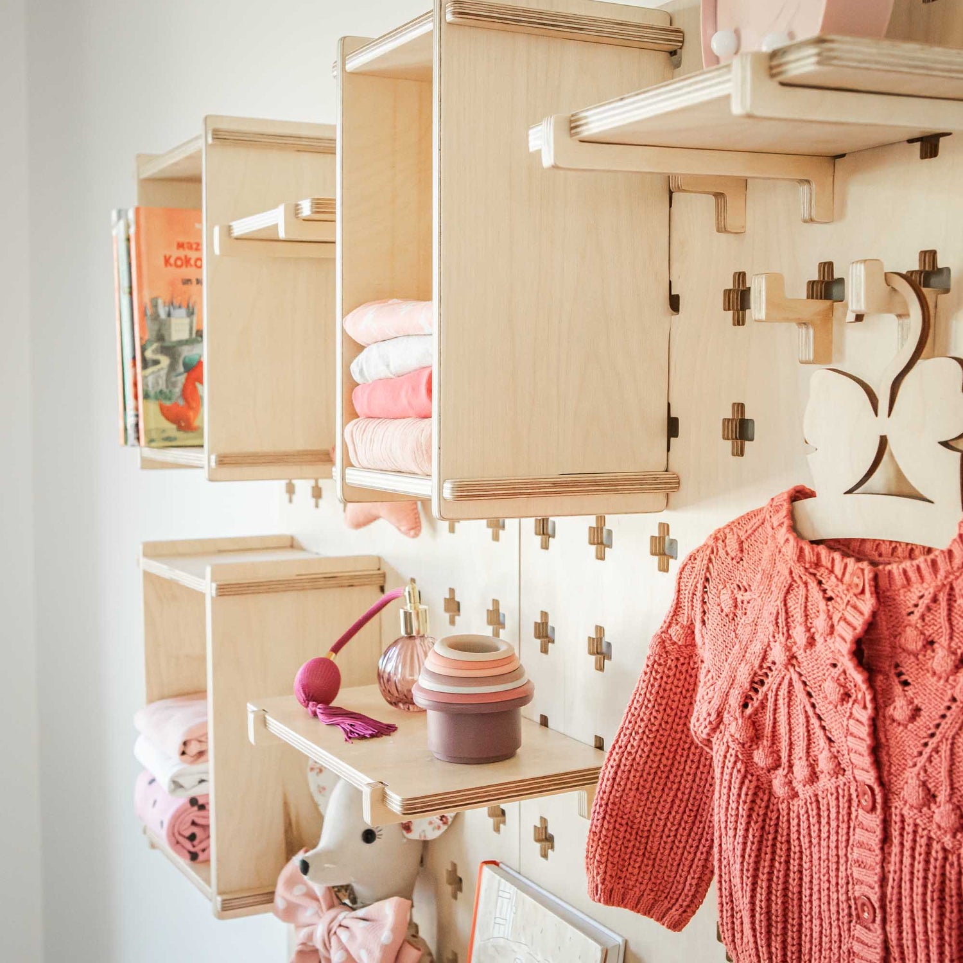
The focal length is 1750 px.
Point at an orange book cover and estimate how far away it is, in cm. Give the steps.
Position in the image: (169, 325)
Edges: (165, 207), (171, 446)
Span in the image = √((171 − 165)² + (446 − 207)²) = 239 px
Physical span ≈ 22.2 cm
Distance from the camera = focal length × physical span ÷ span in the image = 1750 × 22.2 ÷ 239 = 162.6 cm
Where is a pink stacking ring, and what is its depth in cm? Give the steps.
Position in the image: (472, 695)
Edges: (413, 695), (533, 691)
Span in the image = √((533 − 413)² + (695 − 691)²) = 120 px
Physical span ≈ 8.6 cm
Distance from the camera = focal length × physical span ÷ span in the image = 1750 × 8.6 ÷ 120 = 125.4 cm
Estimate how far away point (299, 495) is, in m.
1.76
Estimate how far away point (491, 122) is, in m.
1.15
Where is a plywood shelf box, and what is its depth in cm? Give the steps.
Position in the image: (236, 657)
Edges: (242, 914), (253, 538)
Span in the image = √((253 − 242)² + (914 − 538)²) = 376 px
Physical span ≈ 33.5 cm
Distance from the camera = focal length × physical span ÷ span in the image = 1750 × 33.5 ÷ 376 = 155.9 cm
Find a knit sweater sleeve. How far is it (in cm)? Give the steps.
Position in the image: (658, 783)
Edges: (643, 913), (695, 552)
Span in the image = √((695 − 643)² + (913 − 552)²) = 365 px
Physical span ≈ 23.3 cm
Distance from the camera = focal length × physical span ÷ span in the image = 1750 × 23.3 ÷ 365 = 111.7 cm
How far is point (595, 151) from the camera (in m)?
1.04
